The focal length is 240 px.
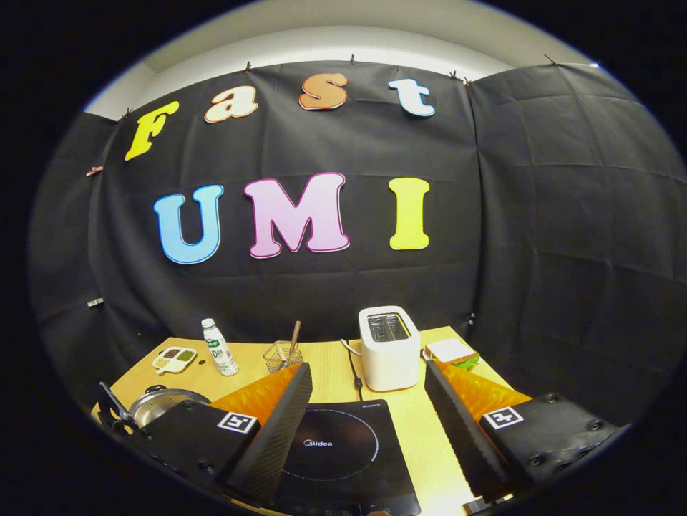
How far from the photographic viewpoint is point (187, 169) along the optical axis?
702 millimetres

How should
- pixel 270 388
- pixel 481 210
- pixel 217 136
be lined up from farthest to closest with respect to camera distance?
1. pixel 481 210
2. pixel 217 136
3. pixel 270 388

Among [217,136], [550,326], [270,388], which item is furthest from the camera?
[217,136]

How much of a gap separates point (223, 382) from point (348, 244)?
2.252 feet

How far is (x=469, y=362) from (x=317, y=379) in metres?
0.402

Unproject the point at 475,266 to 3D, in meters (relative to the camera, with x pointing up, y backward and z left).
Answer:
(-0.041, -0.944, -0.614)

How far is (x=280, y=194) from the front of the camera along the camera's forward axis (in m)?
0.784

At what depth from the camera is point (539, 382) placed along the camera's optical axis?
54.7cm

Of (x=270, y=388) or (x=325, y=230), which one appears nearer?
(x=270, y=388)

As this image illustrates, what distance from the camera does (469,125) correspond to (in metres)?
0.879

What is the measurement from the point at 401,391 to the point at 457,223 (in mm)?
794

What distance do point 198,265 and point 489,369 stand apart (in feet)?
3.457

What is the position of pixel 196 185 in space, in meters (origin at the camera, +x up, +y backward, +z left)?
(0.323, -0.722, 0.584)

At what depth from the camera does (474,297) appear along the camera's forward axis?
97.3 centimetres

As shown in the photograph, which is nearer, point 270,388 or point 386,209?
point 270,388

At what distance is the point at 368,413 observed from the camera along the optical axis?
340 mm

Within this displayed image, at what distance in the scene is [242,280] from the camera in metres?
0.813

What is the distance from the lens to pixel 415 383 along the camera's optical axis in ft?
1.486

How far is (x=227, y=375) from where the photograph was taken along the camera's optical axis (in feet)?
1.753

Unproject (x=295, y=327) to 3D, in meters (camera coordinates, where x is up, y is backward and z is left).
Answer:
(-0.220, -0.608, 0.137)

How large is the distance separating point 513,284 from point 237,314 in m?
1.159

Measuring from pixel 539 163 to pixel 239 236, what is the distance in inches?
48.61

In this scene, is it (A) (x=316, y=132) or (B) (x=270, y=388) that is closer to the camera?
(B) (x=270, y=388)
